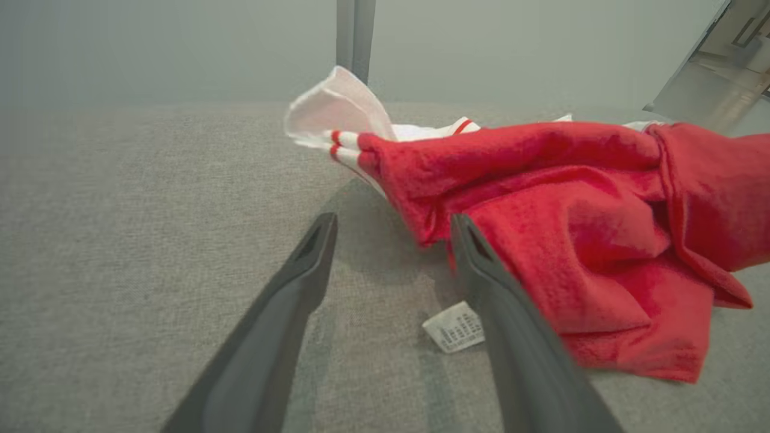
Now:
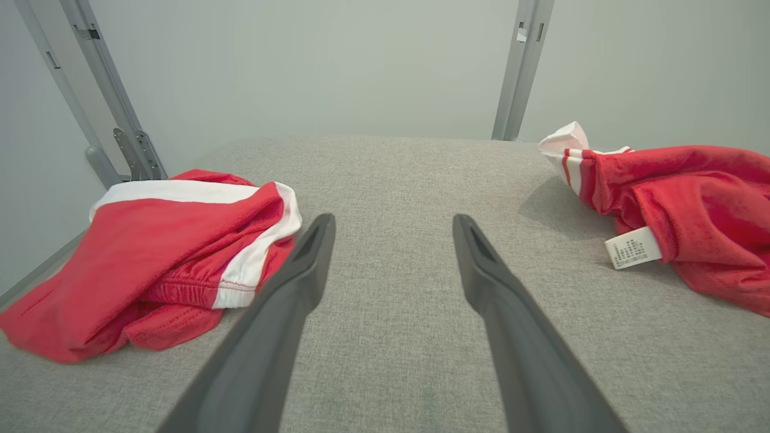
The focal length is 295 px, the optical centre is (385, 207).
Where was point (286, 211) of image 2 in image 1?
out of view
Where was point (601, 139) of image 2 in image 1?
[451, 89]
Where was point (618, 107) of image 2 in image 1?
[464, 54]
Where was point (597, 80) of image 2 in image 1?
[441, 21]
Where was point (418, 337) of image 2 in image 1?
out of view
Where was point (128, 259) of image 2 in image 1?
out of view
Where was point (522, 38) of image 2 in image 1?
out of view
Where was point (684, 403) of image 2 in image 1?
out of view
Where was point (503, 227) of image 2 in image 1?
hidden
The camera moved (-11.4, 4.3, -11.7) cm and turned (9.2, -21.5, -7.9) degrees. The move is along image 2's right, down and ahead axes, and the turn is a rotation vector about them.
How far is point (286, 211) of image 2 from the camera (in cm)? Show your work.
Match in image 1: out of view, so can't triangulate
Depth ≈ 24.0 cm
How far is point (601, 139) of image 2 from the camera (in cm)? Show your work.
Match in image 1: (451, 89)
Lens distortion: small
Without the rotation = (451, 89) rotated by (-9.2, 21.5, 7.9) degrees = (593, 145)
Disparity in x = 593 - 601 = -8 px, too small to triangulate
Depth ≈ 73.1 cm
